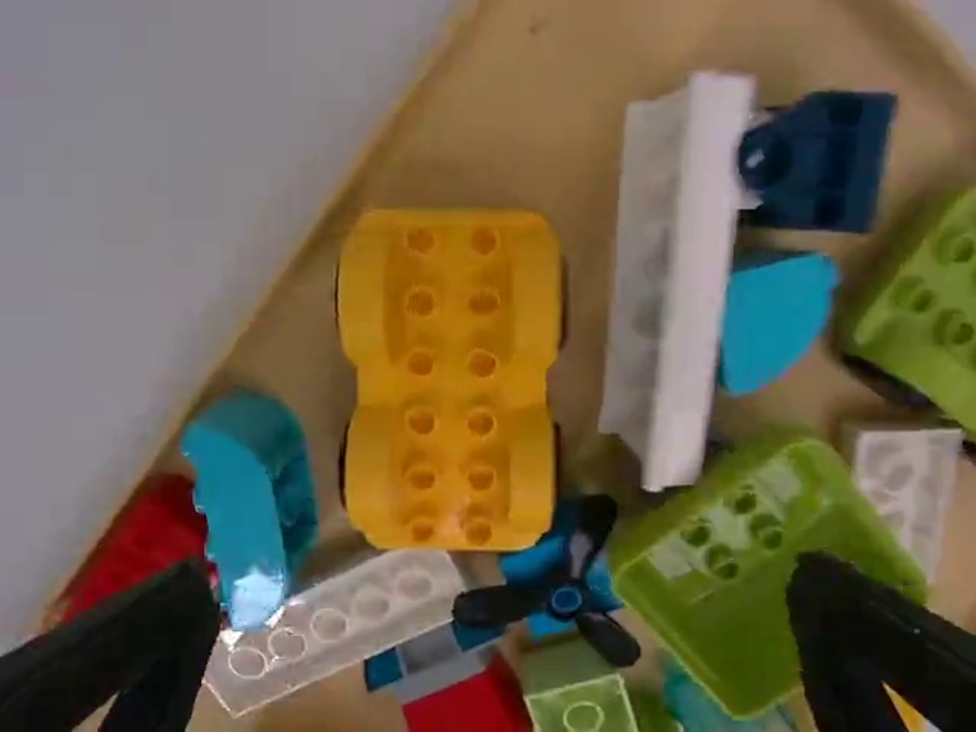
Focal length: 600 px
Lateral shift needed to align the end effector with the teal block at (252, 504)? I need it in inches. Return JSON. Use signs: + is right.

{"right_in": -2.7}

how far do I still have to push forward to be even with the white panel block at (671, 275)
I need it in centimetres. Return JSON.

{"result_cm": 6.6}

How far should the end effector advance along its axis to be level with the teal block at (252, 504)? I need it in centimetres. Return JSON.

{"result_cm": 6.1}

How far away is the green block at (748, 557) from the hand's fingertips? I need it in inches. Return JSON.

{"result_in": 4.6}

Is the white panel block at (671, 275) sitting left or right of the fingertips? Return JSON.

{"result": "right"}

